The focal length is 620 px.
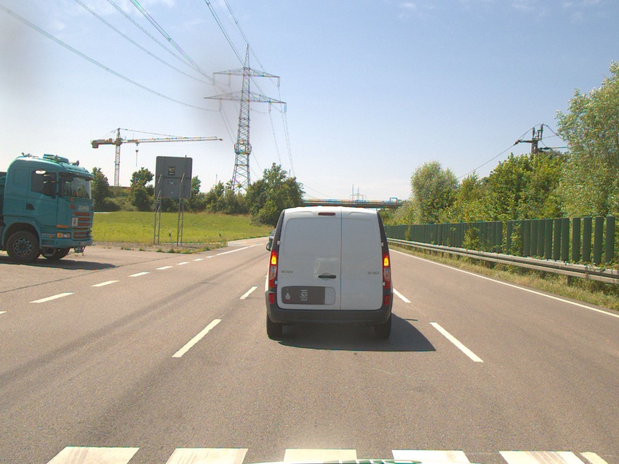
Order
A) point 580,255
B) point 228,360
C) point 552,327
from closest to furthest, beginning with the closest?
point 228,360 < point 552,327 < point 580,255

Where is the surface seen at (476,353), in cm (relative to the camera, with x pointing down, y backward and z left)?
(143, -765, -207)

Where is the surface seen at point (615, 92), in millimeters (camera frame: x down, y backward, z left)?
(-4363, -19963, -10014)

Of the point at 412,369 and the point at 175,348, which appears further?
the point at 175,348

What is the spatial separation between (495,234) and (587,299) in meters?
11.0

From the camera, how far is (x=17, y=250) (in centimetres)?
2105

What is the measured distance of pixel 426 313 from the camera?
37.1 ft

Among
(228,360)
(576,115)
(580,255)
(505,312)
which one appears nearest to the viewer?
(228,360)

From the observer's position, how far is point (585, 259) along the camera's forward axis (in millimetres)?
16254

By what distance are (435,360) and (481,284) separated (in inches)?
441

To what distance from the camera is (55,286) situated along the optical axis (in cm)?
1549

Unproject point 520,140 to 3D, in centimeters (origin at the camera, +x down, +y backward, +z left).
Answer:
(-670, -4712, -1619)

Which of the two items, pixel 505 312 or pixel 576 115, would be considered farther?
pixel 576 115

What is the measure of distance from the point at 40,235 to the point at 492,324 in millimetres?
16294

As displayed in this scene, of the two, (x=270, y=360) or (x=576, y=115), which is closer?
(x=270, y=360)

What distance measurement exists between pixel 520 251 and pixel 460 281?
13.3 ft

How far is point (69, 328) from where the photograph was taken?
9418 millimetres

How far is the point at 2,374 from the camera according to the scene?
6484mm

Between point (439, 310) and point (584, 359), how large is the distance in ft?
15.1

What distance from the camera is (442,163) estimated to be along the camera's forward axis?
183 ft

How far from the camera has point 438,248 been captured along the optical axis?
35.0 meters

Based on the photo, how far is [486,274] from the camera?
2194cm

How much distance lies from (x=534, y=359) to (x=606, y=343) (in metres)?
1.87
